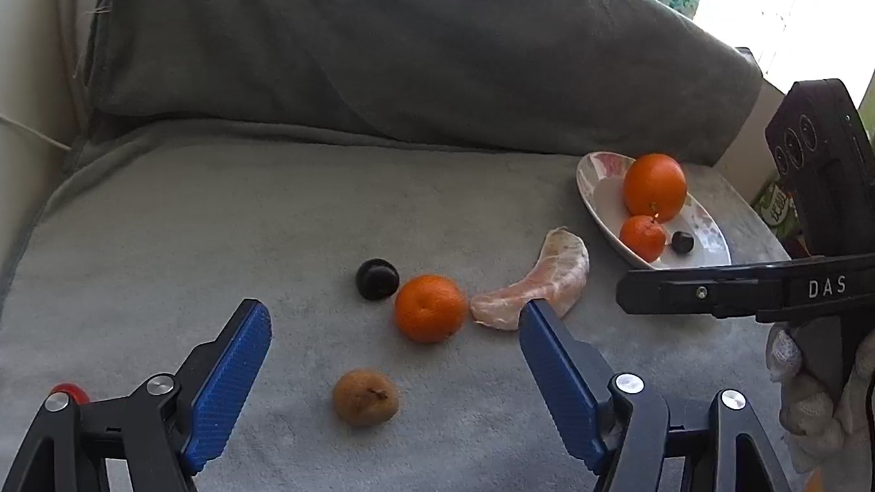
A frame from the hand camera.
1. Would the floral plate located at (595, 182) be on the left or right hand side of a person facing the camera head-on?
left
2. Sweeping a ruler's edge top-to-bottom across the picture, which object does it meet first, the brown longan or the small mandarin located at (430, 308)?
the small mandarin
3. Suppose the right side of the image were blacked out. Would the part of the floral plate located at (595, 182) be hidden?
yes
